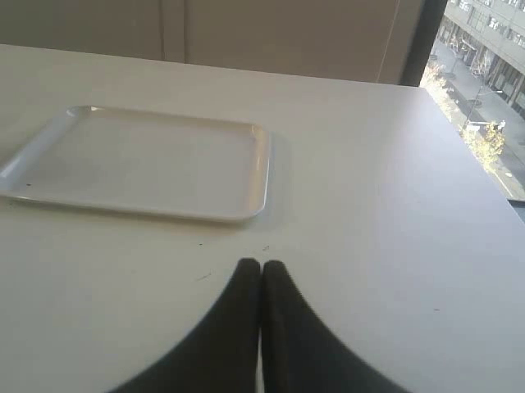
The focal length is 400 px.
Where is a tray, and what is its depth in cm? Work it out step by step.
Pixel: (111, 159)
Endpoints: (22, 149), (266, 175)
Size in pixels = √((266 − 22)² + (175 − 149)²) = 245 px
True size ≈ 27.7 cm
Distance from the camera = focal length × true size / size in pixels = 400 × 27.7 / 245 = 45.2 cm
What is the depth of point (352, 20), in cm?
81.9
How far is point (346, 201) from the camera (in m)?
0.41
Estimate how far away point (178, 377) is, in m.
0.06
